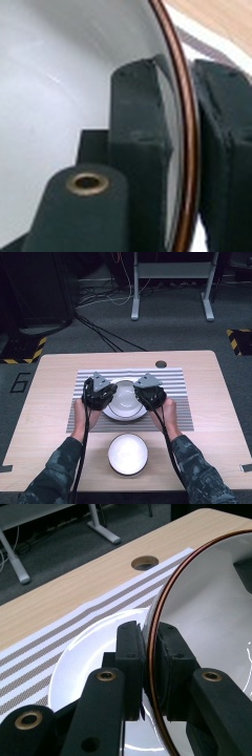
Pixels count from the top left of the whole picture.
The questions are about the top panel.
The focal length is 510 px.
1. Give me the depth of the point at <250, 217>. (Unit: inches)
In this image, the depth of the point at <250, 217> is roughly 2.9 inches.
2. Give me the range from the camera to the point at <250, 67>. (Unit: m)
The range from the camera to the point at <250, 67> is 0.347 metres.
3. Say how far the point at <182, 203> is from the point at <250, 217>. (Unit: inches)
The point at <182, 203> and the point at <250, 217> are 0.4 inches apart.
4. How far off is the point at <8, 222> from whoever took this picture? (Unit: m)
The point at <8, 222> is at a depth of 0.137 metres.
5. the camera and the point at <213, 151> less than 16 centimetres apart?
yes
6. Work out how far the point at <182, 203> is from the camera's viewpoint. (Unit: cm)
Looking through the camera, the point at <182, 203> is about 7.3 centimetres away.
